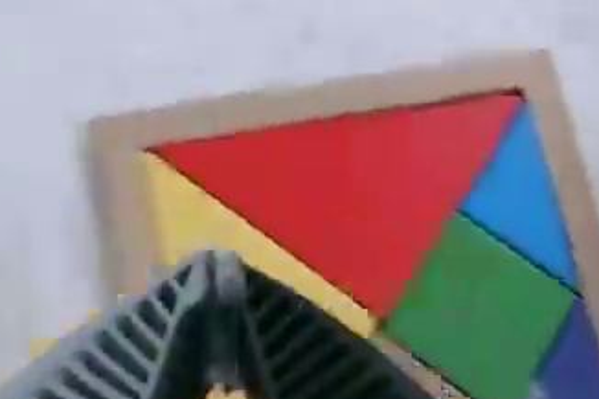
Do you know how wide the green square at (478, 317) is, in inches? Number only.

1.3

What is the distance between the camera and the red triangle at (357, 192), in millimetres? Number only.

198

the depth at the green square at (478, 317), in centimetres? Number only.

19.1

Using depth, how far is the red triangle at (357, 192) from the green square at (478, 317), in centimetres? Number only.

4.0

